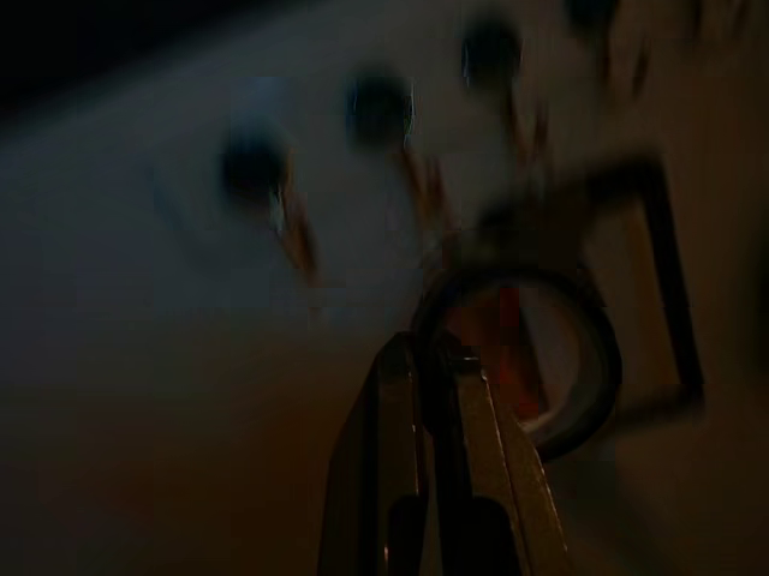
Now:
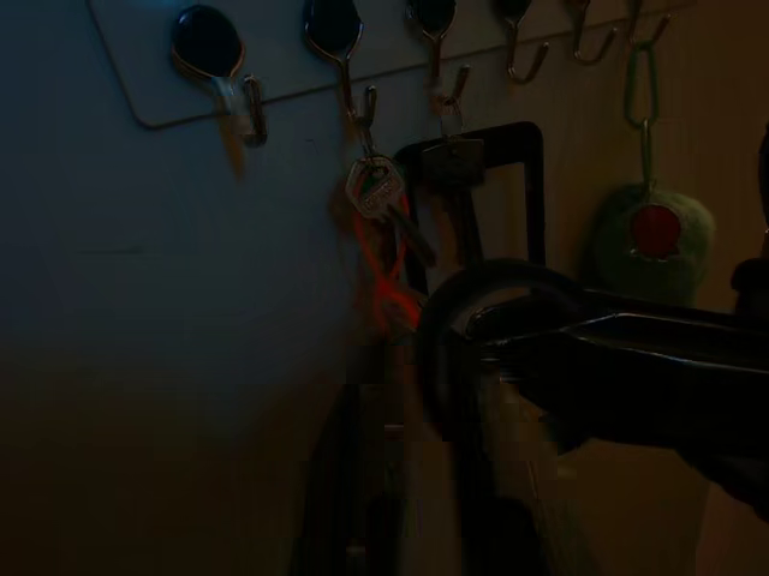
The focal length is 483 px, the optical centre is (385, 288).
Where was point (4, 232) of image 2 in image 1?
[122, 379]
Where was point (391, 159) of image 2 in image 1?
[476, 227]
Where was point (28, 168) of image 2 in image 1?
[130, 321]
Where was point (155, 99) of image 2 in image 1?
[224, 232]
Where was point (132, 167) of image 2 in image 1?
[215, 299]
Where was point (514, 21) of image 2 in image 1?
[599, 34]
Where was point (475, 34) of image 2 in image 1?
[551, 64]
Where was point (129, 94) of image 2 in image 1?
[200, 235]
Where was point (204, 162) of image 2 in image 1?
[280, 279]
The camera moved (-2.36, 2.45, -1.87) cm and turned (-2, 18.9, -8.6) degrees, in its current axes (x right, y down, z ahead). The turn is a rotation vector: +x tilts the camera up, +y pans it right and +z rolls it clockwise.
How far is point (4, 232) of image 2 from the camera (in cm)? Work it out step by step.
Match in image 1: (122, 379)
Lens distortion: small
Without the rotation = (122, 379) rotated by (2, -18.9, 8.6) degrees = (-153, 320)
Disparity in x = -153 − 4 = -157 px
Pixels from centre = -153 − 385 = -538 px
Depth = (focal length × move right − pixels from centre × move ahead) ÷ disparity = (483 × (-2.36) − (-538) × (-1.87)) ÷ (-157) = (-1139.88 − 1006.06) ÷ (-157) = -2145.94 ÷ (-157) = 13.7 cm
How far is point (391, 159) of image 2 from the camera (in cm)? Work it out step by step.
Match in image 1: (476, 227)
Lens distortion: small
Without the rotation = (476, 227) rotated by (2, -18.9, 8.6) degrees = (325, 213)
Disparity in x = 325 − 391 = -66 px
Pixels from centre = 325 − 385 = -60 px
Depth = (focal length × move right − pixels from centre × move ahead) ÷ disparity = (483 × (-2.36) − (-60) × (-1.87)) ÷ (-66) = (-1139.88 − 112.2) ÷ (-66) = -1252.08 ÷ (-66) = 19.0 cm
